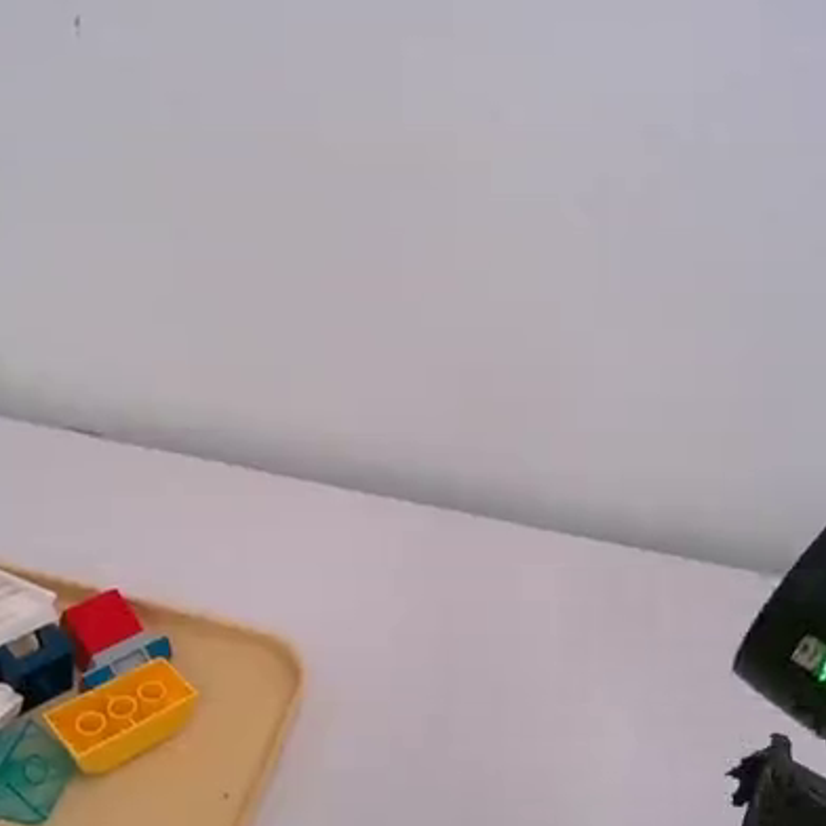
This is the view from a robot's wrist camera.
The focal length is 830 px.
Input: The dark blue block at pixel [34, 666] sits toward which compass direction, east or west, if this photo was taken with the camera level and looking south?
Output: east
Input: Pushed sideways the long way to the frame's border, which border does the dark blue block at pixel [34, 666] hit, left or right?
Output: right
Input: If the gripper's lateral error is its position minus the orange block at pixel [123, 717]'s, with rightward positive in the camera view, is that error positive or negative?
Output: positive
